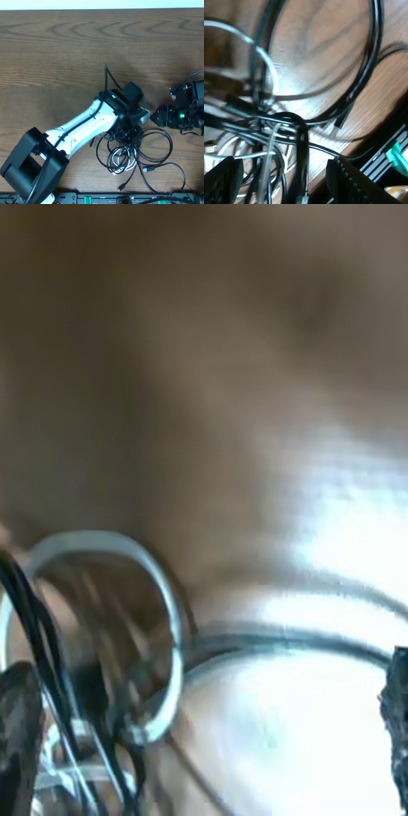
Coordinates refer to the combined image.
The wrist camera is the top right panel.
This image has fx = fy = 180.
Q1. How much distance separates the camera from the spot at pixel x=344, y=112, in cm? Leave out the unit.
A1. 19.7

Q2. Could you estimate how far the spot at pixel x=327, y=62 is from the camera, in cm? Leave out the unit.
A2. 16.4

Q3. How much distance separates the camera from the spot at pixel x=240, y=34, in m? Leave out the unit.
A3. 0.115

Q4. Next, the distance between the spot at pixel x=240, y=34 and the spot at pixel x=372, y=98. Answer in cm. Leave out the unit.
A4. 16.3

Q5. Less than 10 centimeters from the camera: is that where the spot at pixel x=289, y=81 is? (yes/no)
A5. No.

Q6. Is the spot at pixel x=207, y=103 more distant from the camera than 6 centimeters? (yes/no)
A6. Yes.

